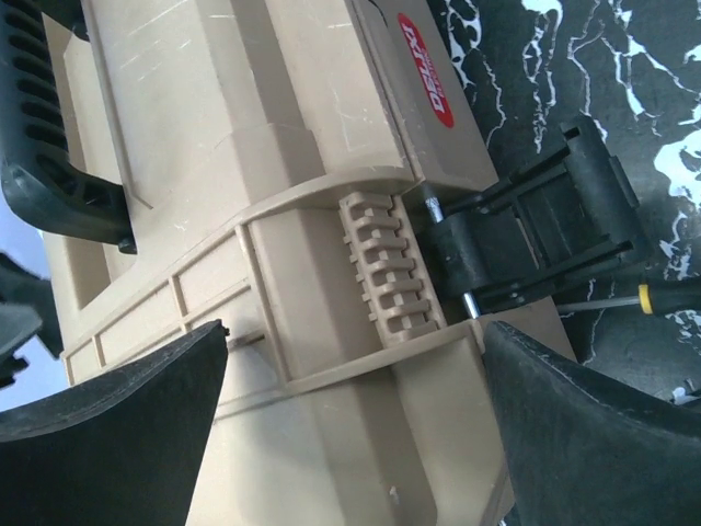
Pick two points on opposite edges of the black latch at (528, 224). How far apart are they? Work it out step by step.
Actual span ≈ 4.2 cm
Opposite edges: (508, 177), (557, 292)
Span in pixels = √((557 − 508)² + (292 − 177)²) = 125 px
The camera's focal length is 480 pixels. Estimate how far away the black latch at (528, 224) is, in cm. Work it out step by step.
Distance = focal length × actual span / span in pixels = 480 × 4.2 / 125 = 16.1 cm
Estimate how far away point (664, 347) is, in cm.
27.4
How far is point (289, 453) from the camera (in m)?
0.15
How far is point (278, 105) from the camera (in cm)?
17.0
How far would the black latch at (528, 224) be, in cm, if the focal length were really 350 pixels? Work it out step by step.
Distance = focal length × actual span / span in pixels = 350 × 4.2 / 125 = 11.8 cm
